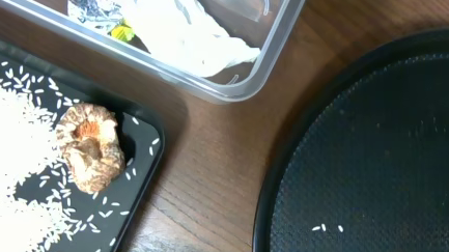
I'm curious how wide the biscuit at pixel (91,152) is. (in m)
0.04 meters

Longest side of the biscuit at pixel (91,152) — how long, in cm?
7 centimeters

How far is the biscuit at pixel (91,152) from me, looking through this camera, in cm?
24 centimeters

